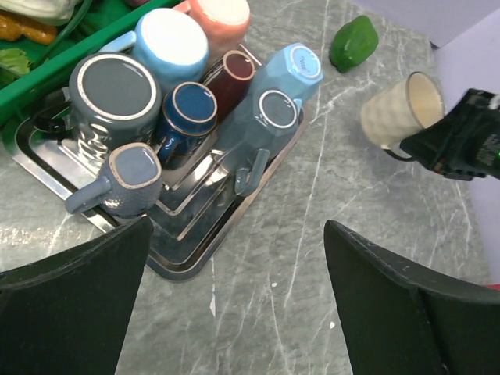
The green pepper is roughly 93 millimeters across.
The green pepper has a depth from the camera of 537 millimeters.
Along the camera's viewing axis, the tray is 360 millimeters out.
